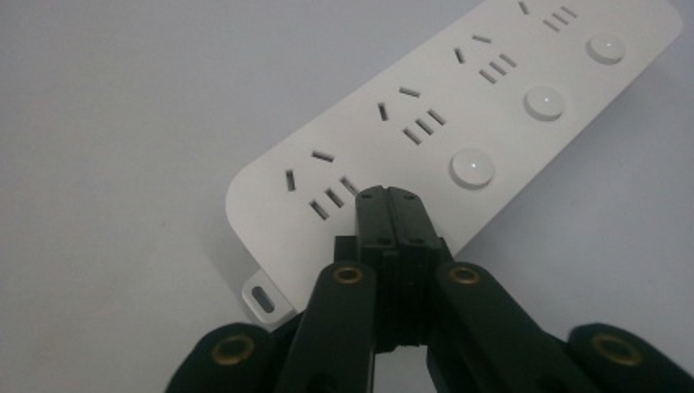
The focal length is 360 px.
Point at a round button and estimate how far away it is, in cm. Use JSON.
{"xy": [470, 162], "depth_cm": 11.9}
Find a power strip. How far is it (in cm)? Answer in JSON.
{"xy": [455, 125], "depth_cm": 12.7}
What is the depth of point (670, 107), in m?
0.173
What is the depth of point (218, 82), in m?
0.170
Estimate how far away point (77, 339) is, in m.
0.124
